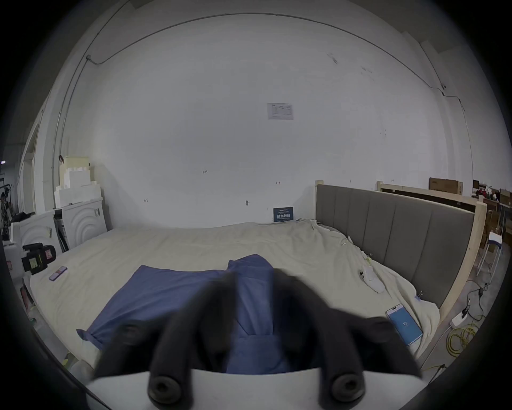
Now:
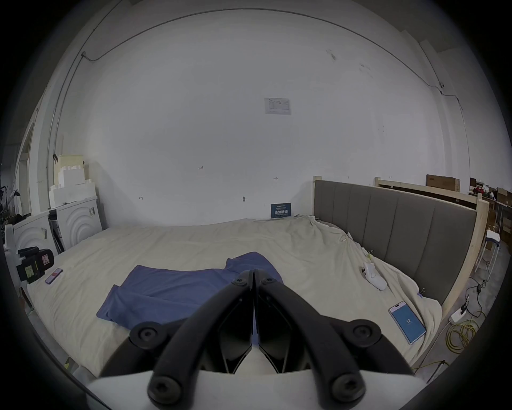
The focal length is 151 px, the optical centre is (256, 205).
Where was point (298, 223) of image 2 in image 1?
[300, 227]
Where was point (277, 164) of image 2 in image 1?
[279, 169]
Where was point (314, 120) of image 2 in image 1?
[316, 125]
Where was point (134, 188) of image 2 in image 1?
[139, 190]
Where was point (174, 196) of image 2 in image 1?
[178, 199]
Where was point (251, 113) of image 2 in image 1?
[254, 118]
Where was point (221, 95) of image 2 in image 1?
[225, 101]
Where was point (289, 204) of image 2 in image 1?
[291, 208]
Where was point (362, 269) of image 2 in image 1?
[361, 272]
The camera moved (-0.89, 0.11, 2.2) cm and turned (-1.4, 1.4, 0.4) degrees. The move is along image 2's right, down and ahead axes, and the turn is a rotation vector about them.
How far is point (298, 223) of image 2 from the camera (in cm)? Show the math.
Same point in image 1: (300, 227)
Lens distortion: small
With the camera's turn undone = (300, 227) rotated by (1.4, -1.4, -0.4) degrees = (296, 223)
Disparity in x = 296 - 298 = -2 px, too small to triangulate
Depth: about 100.5 cm
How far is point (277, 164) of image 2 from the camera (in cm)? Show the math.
Same point in image 1: (279, 169)
Lens distortion: small
With the camera's turn undone = (279, 169) rotated by (1.4, -1.4, -0.4) degrees = (275, 165)
Disparity in x = 275 - 277 = -2 px, too small to triangulate
Depth: about 119.3 cm
